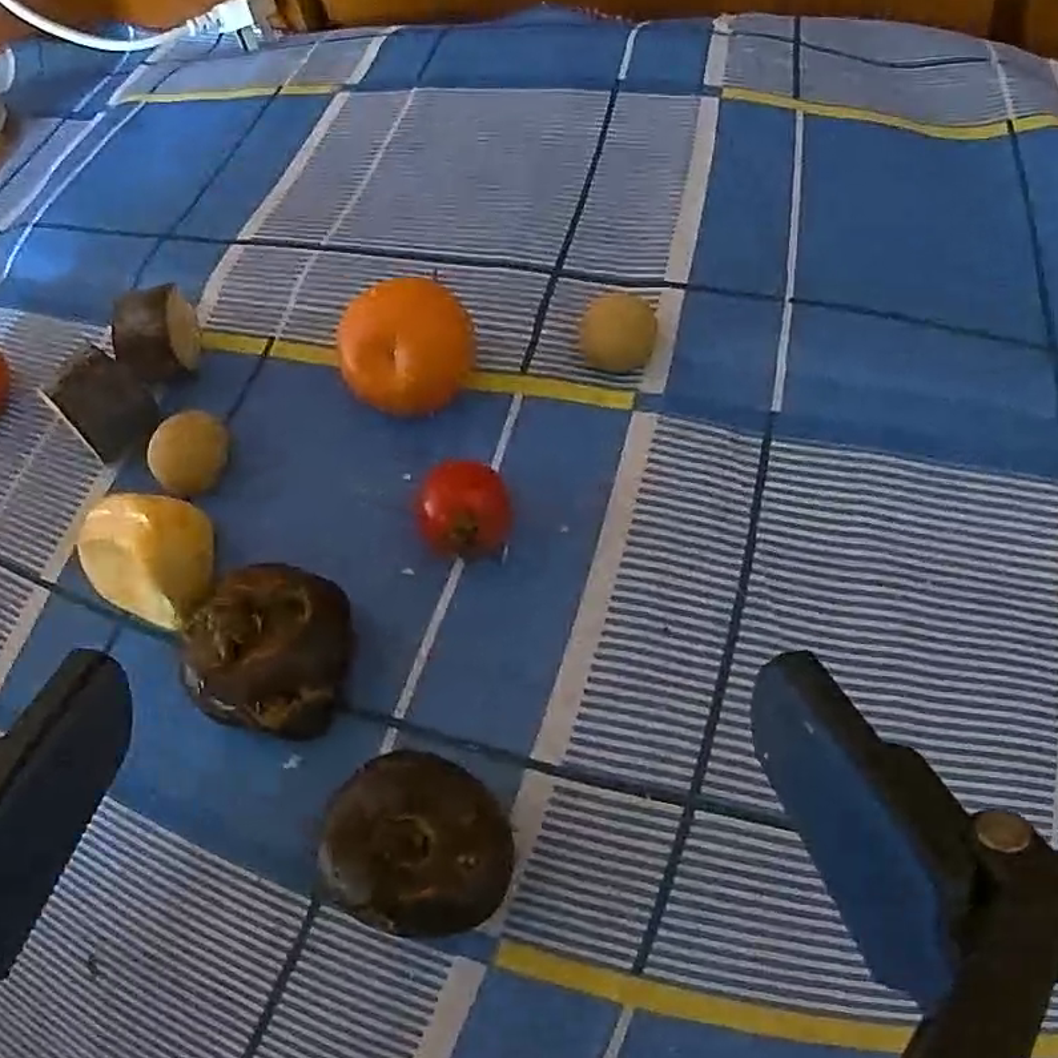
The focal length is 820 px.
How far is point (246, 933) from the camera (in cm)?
17.3
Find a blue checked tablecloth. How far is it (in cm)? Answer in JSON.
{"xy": [921, 422], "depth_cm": 20.9}
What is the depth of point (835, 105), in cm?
29.1
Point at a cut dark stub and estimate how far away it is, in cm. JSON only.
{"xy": [157, 332], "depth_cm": 26.9}
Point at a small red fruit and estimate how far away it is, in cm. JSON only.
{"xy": [463, 505], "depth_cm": 21.2}
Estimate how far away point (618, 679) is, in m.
0.194
